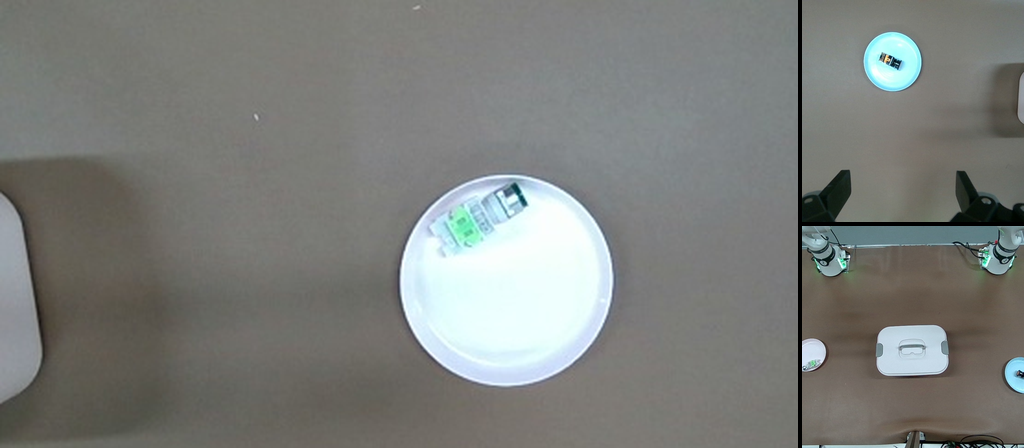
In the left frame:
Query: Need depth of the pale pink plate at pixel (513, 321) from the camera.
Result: The pale pink plate at pixel (513, 321) sits about 0.638 m away.
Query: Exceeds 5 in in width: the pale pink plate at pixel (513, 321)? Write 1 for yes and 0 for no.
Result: 1
